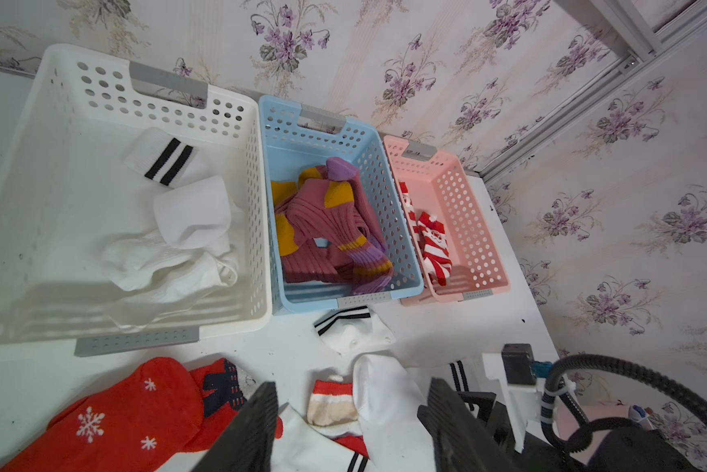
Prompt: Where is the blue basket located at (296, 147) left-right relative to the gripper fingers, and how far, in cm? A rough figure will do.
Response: Left 10 centimeters

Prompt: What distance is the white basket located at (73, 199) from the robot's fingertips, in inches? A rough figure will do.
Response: 15 inches

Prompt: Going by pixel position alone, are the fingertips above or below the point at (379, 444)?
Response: Above

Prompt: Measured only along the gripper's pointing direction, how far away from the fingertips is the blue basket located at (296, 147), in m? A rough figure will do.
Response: 0.43 meters

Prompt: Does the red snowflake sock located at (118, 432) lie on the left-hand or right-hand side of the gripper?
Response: Left

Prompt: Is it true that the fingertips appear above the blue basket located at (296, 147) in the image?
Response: No

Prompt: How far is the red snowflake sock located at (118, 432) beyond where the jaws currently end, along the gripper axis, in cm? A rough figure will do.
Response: 7 centimeters

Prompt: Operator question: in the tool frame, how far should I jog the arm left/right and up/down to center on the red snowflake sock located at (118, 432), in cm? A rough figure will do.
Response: Left 20 centimeters and down 15 centimeters

